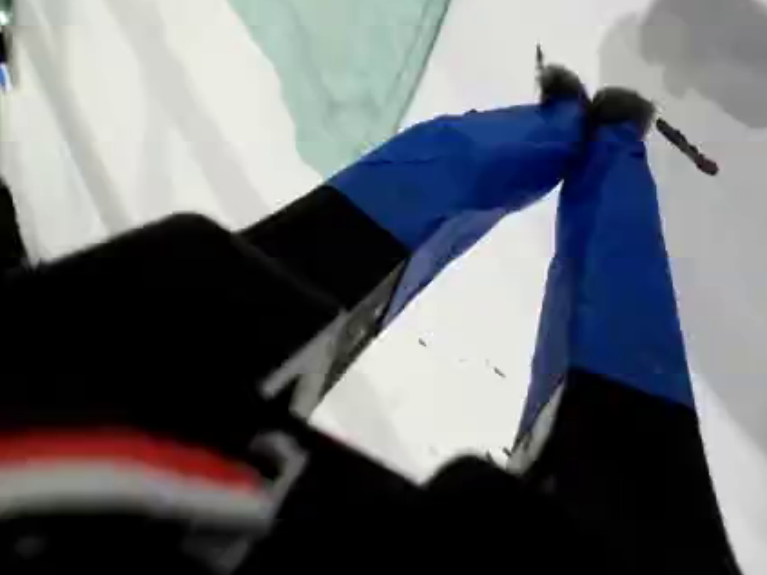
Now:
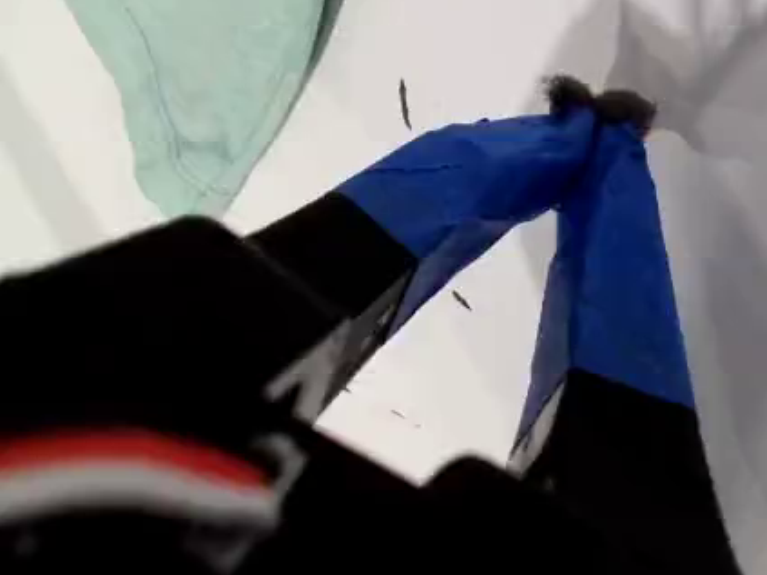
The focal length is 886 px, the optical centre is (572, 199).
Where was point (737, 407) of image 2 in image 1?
out of view
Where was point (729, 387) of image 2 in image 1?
out of view
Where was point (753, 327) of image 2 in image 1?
out of view
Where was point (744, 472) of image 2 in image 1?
out of view
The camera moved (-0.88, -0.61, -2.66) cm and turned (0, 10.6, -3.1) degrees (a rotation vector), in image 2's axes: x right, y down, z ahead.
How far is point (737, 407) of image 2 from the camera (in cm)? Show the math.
Match in image 1: out of view, so can't triangulate
Depth by eye ≈ 19.4 cm
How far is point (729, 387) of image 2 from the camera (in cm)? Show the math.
Match in image 1: out of view, so can't triangulate
Depth by eye ≈ 19.4 cm
